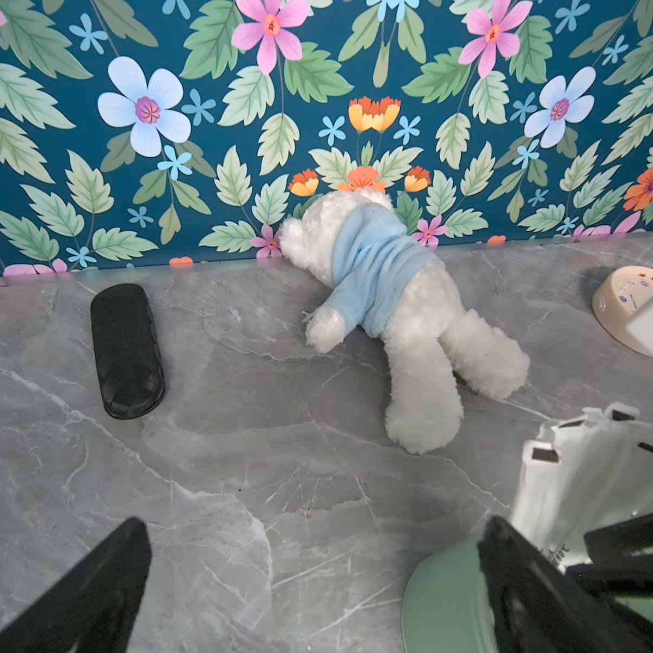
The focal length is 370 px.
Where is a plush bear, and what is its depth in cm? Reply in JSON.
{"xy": [394, 293], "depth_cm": 37.2}
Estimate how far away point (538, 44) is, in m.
0.40
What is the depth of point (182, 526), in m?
0.32
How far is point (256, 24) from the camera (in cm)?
34.5
